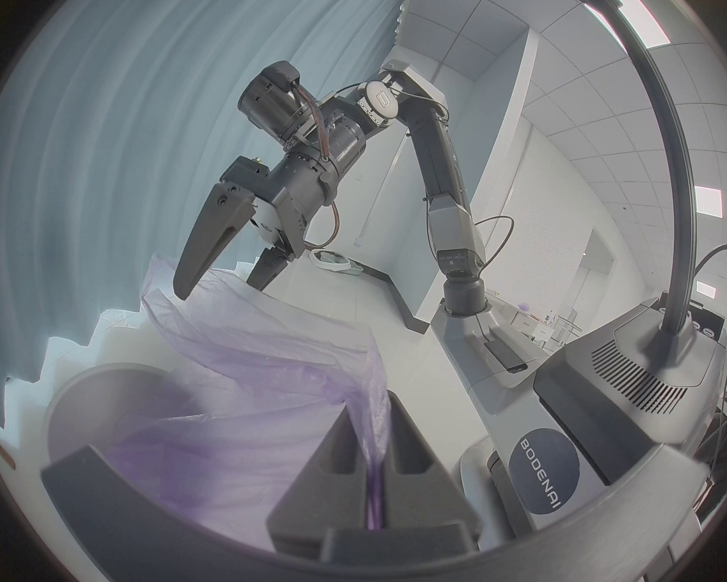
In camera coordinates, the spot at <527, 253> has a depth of 2.08 m.
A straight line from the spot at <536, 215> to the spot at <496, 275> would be 0.95 m long.
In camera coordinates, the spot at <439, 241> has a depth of 0.35 m.
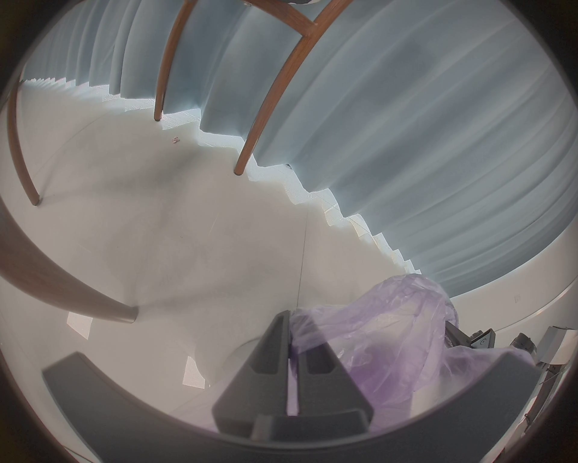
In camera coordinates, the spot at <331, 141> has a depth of 0.40 m.
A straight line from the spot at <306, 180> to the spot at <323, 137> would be 0.15 m long.
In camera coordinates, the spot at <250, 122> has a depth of 0.41 m.
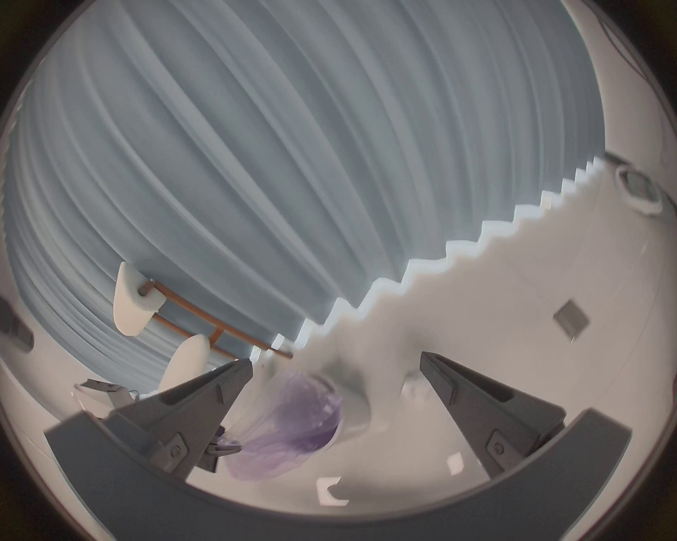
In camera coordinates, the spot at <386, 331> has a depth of 0.68 m.
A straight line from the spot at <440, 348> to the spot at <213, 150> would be 0.87 m long.
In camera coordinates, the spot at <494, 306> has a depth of 0.50 m.
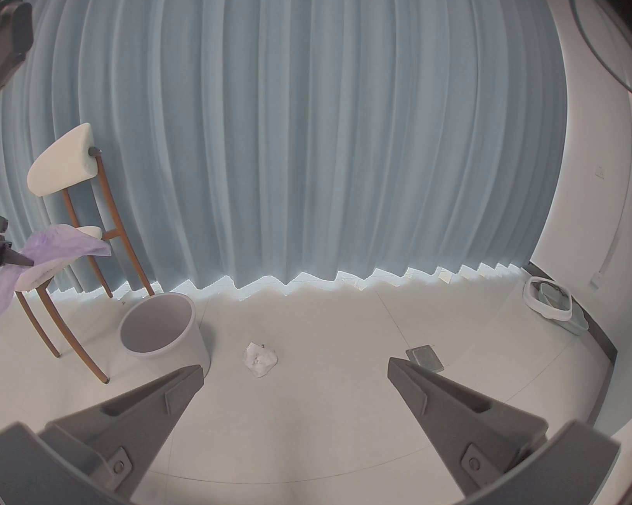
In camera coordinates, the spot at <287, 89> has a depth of 0.54 m.
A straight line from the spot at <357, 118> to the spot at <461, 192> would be 0.58 m long.
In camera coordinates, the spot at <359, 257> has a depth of 0.94 m.
